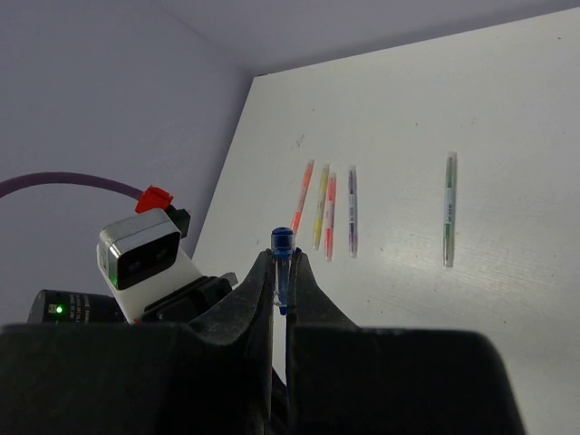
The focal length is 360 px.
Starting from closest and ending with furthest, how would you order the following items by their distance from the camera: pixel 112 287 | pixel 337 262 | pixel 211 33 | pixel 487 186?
pixel 112 287 < pixel 487 186 < pixel 337 262 < pixel 211 33

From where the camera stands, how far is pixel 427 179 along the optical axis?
1.620 feet

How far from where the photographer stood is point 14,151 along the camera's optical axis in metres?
0.626

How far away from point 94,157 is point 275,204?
1.240 ft

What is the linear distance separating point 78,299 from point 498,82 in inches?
20.85

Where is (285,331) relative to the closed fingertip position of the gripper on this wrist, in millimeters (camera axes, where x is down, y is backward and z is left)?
(-7, 115, -4)

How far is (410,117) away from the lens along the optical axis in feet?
1.774

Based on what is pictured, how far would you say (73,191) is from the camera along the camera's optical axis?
2.281 feet

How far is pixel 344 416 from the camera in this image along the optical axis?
0.095 feet

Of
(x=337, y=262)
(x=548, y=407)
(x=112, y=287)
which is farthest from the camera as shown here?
(x=337, y=262)

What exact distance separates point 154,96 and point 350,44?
1.405ft

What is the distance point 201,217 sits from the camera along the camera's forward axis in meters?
0.883

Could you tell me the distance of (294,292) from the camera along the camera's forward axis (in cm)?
9.8

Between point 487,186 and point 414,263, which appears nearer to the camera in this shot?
point 487,186

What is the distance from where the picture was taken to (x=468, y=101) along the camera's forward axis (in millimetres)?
483

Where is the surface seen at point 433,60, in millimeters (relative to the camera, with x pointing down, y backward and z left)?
(-238, -542, -209)

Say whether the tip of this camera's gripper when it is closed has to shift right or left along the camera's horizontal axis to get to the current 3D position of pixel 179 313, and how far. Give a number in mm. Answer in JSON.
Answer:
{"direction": "left", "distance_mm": 68}

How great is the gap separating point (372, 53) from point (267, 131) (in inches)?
10.71

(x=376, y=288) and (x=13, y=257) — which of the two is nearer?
(x=376, y=288)

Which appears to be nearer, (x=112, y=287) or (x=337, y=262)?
(x=112, y=287)

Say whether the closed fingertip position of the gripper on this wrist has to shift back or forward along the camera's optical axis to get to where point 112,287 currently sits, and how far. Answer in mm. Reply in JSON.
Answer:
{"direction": "forward", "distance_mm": 72}

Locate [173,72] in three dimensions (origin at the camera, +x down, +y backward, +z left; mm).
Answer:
(-320, -788, 276)

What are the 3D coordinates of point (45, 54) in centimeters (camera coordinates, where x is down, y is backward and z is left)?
(-29.0, -63.5, 45.4)

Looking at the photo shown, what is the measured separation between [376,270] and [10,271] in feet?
2.153

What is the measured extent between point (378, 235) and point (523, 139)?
218mm

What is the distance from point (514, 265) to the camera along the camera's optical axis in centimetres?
39.2

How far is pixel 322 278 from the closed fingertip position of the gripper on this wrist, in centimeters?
43.2
